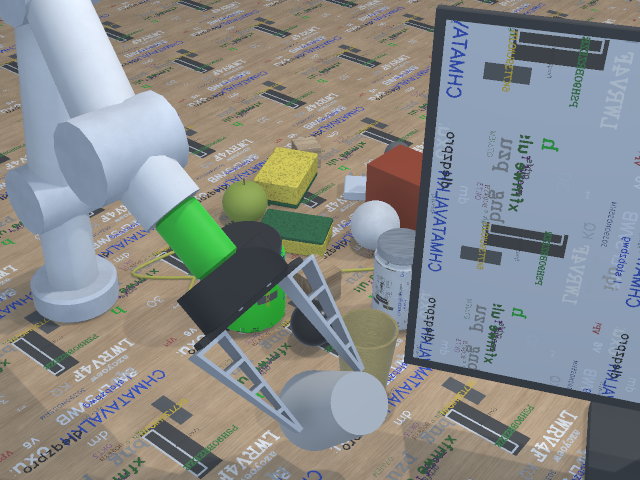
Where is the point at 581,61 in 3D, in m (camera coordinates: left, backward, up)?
(-0.203, -0.690, 0.139)

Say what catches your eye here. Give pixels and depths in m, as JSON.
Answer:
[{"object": "sponge", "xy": [287, 176], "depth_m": 1.287}, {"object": "cup", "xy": [333, 407], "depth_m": 0.736}]

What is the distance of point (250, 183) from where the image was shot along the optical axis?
4.047ft

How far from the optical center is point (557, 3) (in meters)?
2.00

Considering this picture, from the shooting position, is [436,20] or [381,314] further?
[381,314]

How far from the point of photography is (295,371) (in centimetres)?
100.9

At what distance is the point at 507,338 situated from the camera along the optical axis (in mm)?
860

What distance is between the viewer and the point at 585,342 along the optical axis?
837mm

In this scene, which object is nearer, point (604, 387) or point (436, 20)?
point (436, 20)

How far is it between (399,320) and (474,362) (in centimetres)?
17.7

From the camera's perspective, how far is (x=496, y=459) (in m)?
0.91

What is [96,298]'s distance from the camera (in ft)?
3.49

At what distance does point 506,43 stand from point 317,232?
1.749ft

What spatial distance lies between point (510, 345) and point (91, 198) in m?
0.42

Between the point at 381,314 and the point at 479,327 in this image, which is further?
the point at 381,314

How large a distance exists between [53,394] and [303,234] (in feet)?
1.27

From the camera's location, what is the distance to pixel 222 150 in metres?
1.43

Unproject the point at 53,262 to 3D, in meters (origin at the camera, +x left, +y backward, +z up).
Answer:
(0.314, -1.046, -0.027)
